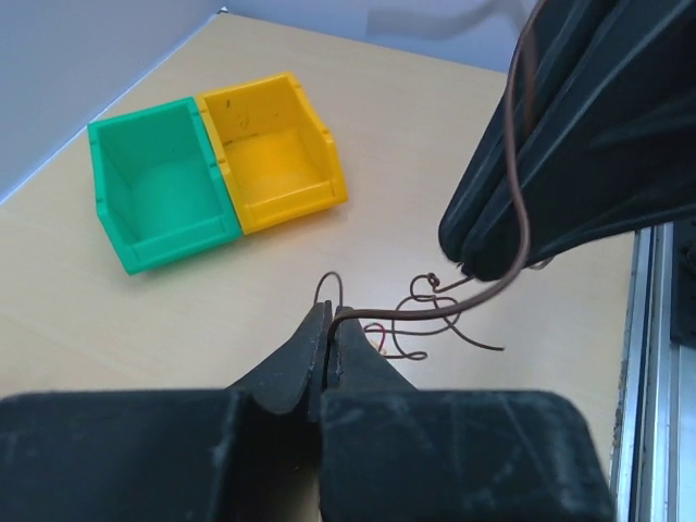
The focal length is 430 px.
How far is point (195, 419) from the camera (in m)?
0.033
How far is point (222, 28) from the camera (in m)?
0.719
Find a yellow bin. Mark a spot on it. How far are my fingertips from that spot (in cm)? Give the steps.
Where the fingertips would meet: pixel (334, 313), depth ≈ 14.9 cm
Yellow bin: pixel (274, 149), depth ≈ 54.7 cm
Forward = object depth - fingertip depth = 54.7 - 14.9 = 39.8 cm
Right of the fingertips ≈ -9.3 cm
Down from the fingertips ≈ -16.7 cm
Total distance = √(forward² + right² + down²) = √(39.8² + (-9.3)² + (-16.7)²) = 44.2 cm
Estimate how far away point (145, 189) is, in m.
0.513
